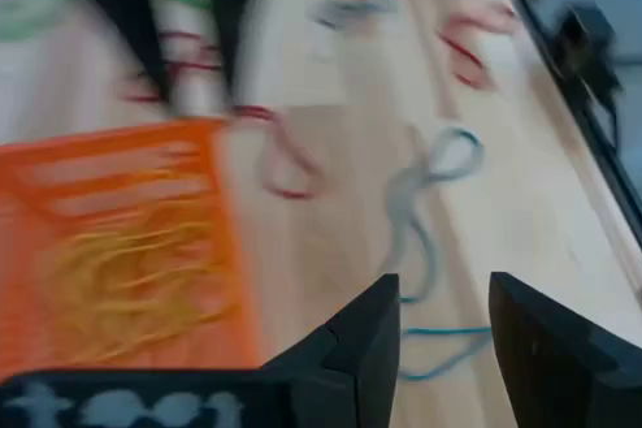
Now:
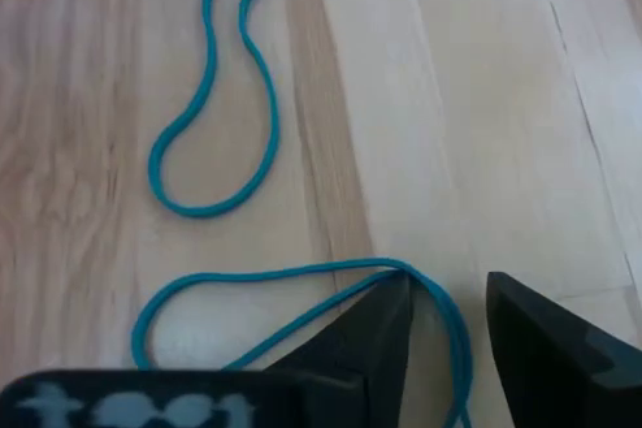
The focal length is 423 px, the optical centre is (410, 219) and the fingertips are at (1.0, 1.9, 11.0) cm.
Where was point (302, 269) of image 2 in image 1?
[453, 331]
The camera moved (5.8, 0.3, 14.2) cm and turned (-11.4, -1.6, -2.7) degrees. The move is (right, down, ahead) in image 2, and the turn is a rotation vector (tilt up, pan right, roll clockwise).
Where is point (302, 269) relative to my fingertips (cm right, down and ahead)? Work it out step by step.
Same point in image 1: (453, 331)
Lens distortion: small
With the camera's turn undone = (453, 331) rotated by (11.4, 1.6, 2.7) degrees = (460, 247)
Parallax in x = 460 − 302 = 158 px
Pixels from centre = 460 − 410 = 50 px
Depth = (focal length × move right − pixels from centre × move ahead) / parallax = (423 × 5.8 − 50 × 14.2) / 158 = (2453.4 − 710) / 158 = 1743.4 / 158 = 11.0 cm
Right of the camera = (x − centre x) × depth / focal length = (302 − 410) × 11.0 / 423 = -2.8 cm
Down from the camera = (y − centre y) × depth / focal length = (269 − 219) × 11.0 / 423 = 1.3 cm
Offset = (right, down, depth) − fingertips = (-2.8, 1.3, 11.0) − (1.0, 1.9, 11.0) = (-3.8, -0.6, 0.0) cm
Between the fingers? maybe
